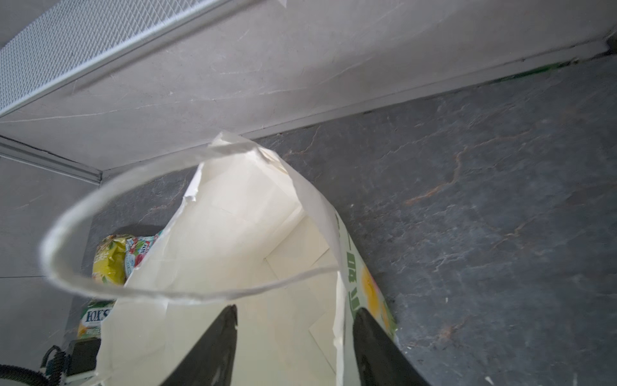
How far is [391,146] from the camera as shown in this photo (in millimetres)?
364

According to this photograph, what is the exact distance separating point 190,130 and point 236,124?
0.111 m

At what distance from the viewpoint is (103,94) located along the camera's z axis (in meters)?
0.387

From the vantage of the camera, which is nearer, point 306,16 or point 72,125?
point 306,16

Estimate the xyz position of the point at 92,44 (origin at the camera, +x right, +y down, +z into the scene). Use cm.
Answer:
(-18.1, -12.3, 19.1)

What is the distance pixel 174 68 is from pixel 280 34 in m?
0.176

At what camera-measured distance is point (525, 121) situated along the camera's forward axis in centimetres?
30.7

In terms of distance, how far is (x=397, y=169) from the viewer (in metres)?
0.351

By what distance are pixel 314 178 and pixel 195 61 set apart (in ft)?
0.834

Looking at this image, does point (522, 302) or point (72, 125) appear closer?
point (522, 302)

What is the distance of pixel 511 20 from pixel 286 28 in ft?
0.969

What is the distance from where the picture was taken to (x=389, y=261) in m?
0.324

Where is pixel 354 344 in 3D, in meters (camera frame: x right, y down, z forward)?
(0.024, 0.057, 0.088)

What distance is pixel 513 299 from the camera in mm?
266

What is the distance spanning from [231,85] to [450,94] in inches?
14.29

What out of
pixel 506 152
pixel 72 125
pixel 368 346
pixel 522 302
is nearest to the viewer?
pixel 368 346

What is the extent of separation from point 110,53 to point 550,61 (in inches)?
21.49

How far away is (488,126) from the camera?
0.322 metres

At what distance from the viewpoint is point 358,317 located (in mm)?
84

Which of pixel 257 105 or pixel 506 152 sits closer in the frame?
pixel 506 152

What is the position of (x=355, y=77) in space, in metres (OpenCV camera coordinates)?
(0.097, -0.180, 0.358)

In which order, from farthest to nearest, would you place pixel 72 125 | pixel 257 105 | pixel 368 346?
1. pixel 72 125
2. pixel 257 105
3. pixel 368 346

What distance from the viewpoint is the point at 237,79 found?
0.357 metres
